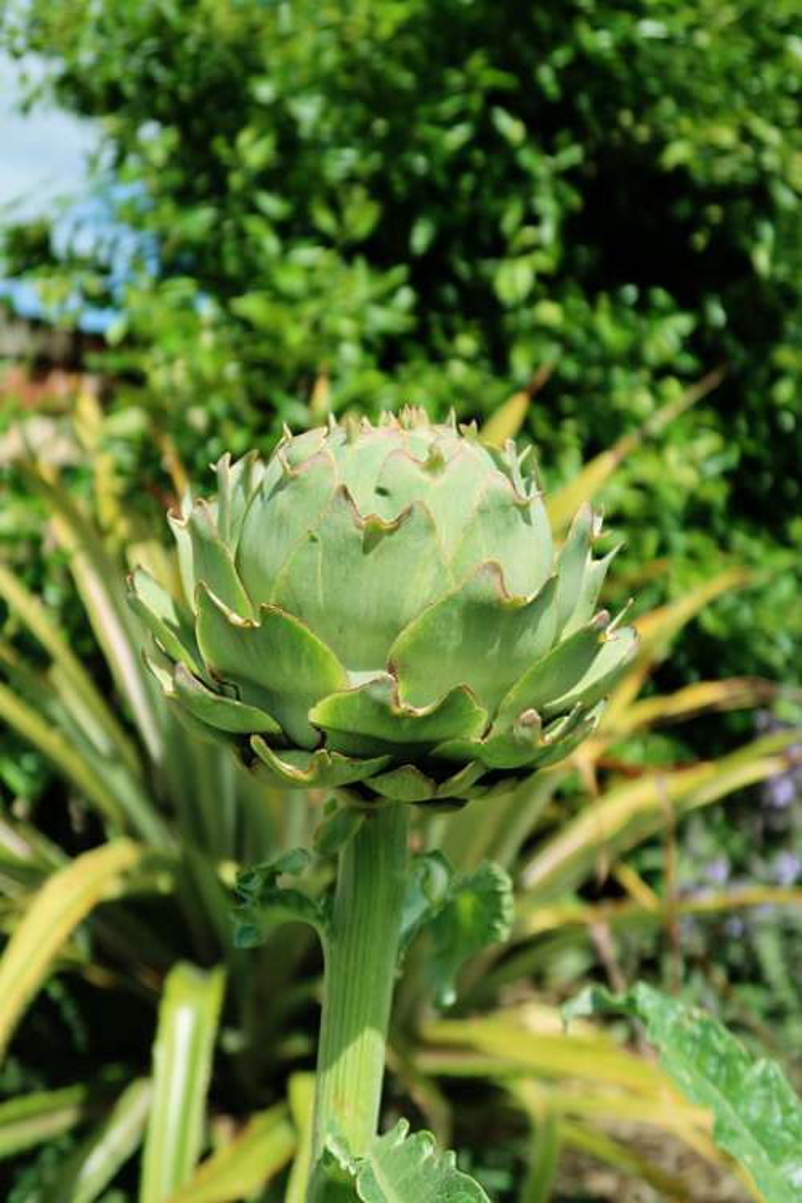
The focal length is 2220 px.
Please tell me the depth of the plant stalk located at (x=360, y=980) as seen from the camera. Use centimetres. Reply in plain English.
The depth of the plant stalk located at (x=360, y=980) is 52 cm.

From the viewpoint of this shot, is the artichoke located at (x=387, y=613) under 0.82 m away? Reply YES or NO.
YES

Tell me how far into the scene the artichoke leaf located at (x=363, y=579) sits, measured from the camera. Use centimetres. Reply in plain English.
The distance between the lens and the artichoke leaf located at (x=363, y=579) is 49 cm.

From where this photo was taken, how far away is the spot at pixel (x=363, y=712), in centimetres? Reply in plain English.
The distance between the lens and the spot at pixel (x=363, y=712) is 49 cm.

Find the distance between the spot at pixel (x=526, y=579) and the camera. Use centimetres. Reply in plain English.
Along the camera's viewing axis, the spot at pixel (x=526, y=579) is 50 cm out.

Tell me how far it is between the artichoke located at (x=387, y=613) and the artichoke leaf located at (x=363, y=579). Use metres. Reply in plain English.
Going straight from the artichoke located at (x=387, y=613) to the artichoke leaf located at (x=363, y=579) covers 0.01 m.

